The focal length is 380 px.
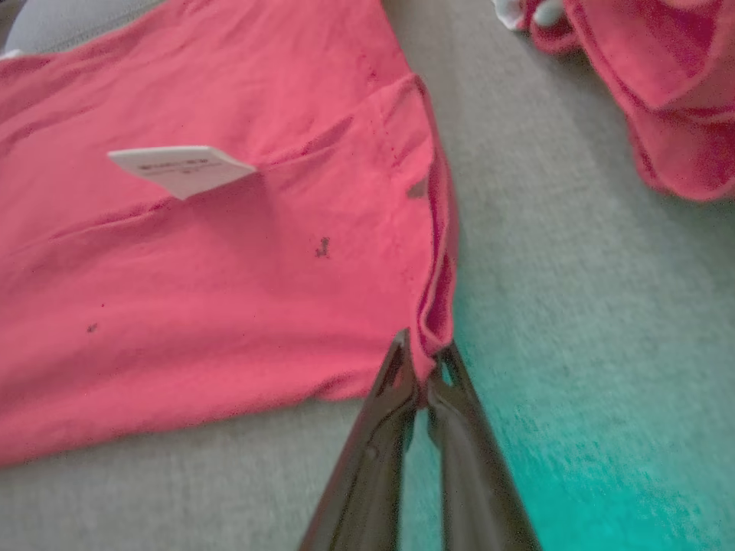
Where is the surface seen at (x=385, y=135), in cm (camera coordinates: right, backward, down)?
(0.6, -12.2, -4.5)

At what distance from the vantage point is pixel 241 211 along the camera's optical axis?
0.440ft

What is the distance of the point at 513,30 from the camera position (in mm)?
150

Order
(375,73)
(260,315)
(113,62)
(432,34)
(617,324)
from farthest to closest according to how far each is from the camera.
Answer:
(113,62) > (432,34) > (375,73) > (260,315) > (617,324)

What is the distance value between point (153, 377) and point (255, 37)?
0.15 m

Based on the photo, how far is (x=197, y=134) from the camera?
15.8 centimetres

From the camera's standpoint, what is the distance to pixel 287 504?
0.10 m

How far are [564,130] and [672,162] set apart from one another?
46mm

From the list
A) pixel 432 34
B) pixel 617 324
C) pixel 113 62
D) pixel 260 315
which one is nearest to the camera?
pixel 617 324

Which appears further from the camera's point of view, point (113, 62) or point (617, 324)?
point (113, 62)

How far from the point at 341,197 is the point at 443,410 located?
7.5cm

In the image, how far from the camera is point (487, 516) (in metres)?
0.05

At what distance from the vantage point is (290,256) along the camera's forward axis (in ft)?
0.40

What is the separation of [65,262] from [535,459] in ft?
0.53

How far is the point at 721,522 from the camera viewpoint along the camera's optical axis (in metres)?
0.07

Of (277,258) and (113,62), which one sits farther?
(113,62)

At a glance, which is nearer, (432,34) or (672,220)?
(672,220)

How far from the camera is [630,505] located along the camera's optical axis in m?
0.08

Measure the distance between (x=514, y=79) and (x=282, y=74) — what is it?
0.09 m

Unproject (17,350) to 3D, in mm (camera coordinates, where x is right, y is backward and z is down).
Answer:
(-108, -127, 23)

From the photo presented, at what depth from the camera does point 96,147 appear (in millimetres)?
176

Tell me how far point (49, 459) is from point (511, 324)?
137mm

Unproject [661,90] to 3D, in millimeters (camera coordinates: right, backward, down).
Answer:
(66, -77, -42)
